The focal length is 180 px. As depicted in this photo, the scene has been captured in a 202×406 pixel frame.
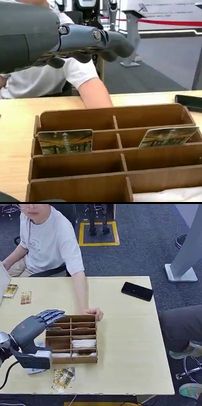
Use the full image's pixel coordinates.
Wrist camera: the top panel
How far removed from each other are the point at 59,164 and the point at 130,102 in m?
0.390

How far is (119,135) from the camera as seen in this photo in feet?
0.681

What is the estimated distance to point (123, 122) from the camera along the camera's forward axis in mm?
236

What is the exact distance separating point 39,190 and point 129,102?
42.1cm

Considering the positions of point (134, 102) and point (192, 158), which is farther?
point (134, 102)

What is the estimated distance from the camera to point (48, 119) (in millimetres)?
218

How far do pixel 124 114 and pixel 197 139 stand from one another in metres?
0.085

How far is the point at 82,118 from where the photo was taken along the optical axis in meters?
0.225

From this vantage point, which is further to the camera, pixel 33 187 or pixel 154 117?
pixel 154 117

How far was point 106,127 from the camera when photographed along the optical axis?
23.4 centimetres

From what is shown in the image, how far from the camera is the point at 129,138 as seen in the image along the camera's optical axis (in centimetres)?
21.5

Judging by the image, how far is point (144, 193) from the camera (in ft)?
0.631

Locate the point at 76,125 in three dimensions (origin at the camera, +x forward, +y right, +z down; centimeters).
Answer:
(22.7, -3.1, 3.1)

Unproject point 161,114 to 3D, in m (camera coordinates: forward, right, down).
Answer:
(0.239, 0.075, 0.018)

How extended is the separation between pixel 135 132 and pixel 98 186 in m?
0.072

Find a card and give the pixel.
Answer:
(65, 141)

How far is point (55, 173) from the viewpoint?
7.61 inches

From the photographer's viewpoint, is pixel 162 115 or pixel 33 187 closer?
pixel 33 187
